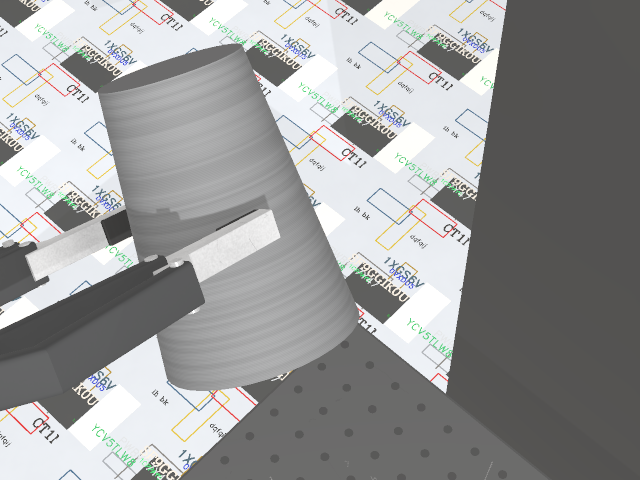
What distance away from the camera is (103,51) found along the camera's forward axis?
205.2cm

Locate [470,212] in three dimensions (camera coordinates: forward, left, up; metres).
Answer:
(1.871, -0.225, 0.041)

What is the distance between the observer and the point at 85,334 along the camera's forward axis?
0.358m

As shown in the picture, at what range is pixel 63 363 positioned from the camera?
35.2 centimetres

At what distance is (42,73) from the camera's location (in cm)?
203.0

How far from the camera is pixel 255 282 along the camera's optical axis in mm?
444

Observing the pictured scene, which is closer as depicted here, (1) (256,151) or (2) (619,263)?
(1) (256,151)

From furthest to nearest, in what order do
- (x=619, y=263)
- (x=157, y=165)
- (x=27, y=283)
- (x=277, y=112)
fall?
(x=277, y=112) → (x=619, y=263) → (x=27, y=283) → (x=157, y=165)

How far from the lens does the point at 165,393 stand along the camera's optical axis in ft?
5.648

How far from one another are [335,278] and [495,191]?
0.334 m

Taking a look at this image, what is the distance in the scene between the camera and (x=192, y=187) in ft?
1.431

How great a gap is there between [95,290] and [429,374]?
53.99 inches

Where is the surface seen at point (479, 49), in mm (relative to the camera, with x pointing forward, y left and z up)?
(2040, -260, 311)

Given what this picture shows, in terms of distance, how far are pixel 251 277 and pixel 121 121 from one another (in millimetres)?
71

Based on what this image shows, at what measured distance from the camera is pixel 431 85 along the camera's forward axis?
2.001 meters

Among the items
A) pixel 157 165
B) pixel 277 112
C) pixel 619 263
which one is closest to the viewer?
pixel 157 165

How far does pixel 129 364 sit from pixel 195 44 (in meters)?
0.588

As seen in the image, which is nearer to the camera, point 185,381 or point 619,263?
point 185,381

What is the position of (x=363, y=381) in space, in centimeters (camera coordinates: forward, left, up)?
(70.1, -2.4, -7.9)

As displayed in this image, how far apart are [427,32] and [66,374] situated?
176.8 cm

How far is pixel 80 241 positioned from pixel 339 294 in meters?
0.103

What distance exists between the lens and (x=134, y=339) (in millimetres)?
371
